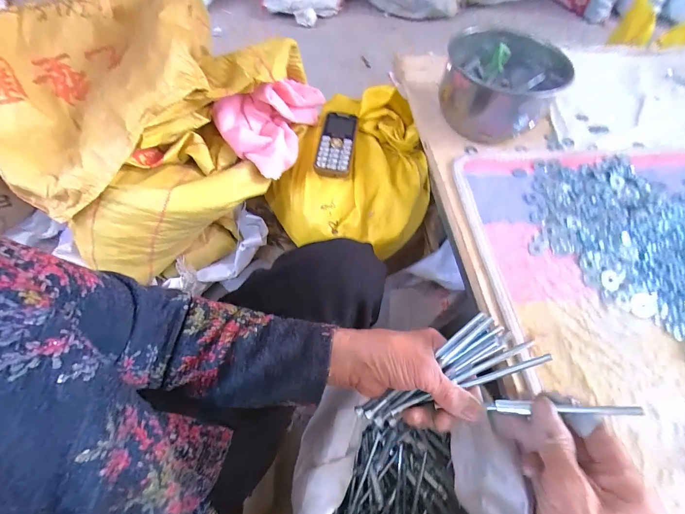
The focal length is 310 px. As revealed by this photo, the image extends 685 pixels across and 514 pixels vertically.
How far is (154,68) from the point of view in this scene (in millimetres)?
365

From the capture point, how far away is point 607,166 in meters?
0.457

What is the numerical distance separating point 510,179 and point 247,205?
424 mm

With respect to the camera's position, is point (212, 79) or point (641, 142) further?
point (641, 142)

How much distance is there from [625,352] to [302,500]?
1.252 feet

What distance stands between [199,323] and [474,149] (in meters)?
0.432

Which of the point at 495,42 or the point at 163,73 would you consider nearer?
the point at 163,73

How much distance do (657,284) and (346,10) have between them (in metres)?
1.888

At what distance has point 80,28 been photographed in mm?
457

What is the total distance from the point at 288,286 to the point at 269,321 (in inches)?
2.21

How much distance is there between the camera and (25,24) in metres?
0.432

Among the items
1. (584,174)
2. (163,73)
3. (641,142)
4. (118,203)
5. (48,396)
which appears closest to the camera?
(48,396)

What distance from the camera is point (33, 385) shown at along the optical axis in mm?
178

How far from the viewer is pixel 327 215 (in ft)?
1.607

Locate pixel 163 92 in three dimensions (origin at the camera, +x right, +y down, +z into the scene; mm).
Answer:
(-208, -191, 364)

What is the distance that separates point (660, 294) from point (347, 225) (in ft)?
1.263

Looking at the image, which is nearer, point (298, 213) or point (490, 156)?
point (490, 156)

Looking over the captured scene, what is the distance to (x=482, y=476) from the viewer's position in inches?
15.14

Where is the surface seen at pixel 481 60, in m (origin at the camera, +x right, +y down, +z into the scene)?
(0.228, -0.321, 0.514)

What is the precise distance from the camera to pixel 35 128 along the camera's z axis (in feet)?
1.306

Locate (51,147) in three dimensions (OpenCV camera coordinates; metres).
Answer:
(-0.370, -0.139, 0.400)

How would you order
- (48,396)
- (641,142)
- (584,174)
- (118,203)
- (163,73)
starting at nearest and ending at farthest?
(48,396) < (163,73) < (118,203) < (584,174) < (641,142)

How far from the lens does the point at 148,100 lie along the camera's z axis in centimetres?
35.6
